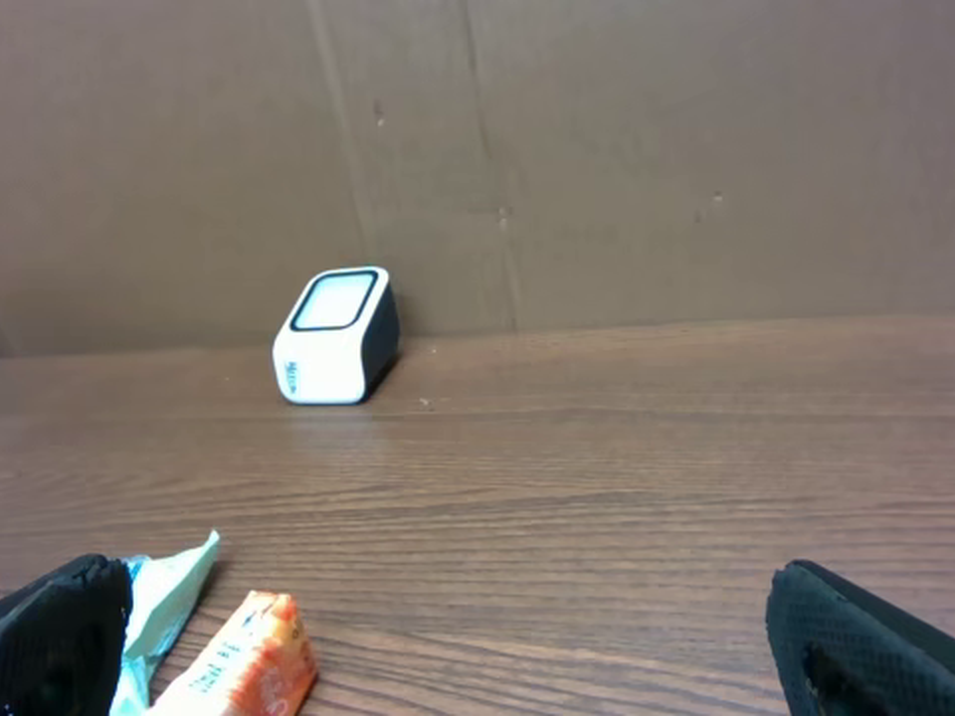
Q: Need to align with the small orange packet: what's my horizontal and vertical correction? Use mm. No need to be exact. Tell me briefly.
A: Move 89 mm to the left and 161 mm down.
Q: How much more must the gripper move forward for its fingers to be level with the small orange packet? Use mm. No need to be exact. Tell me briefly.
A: 114 mm in the pointing direction.
